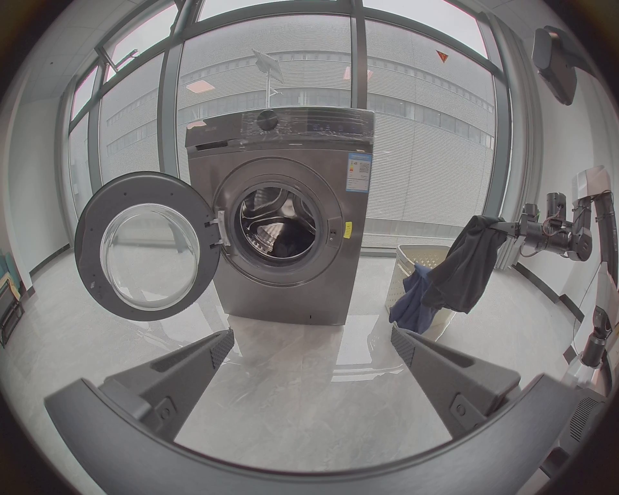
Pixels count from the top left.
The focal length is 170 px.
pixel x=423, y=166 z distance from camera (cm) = 108.8
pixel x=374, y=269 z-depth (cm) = 118.6
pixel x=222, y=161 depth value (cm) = 44.2
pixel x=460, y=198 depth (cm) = 117.6
